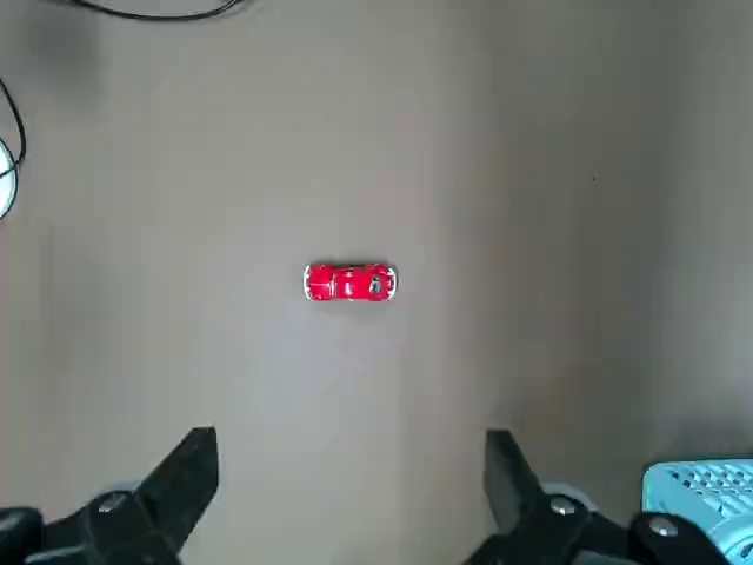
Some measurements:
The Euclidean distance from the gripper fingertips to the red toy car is 42 centimetres.
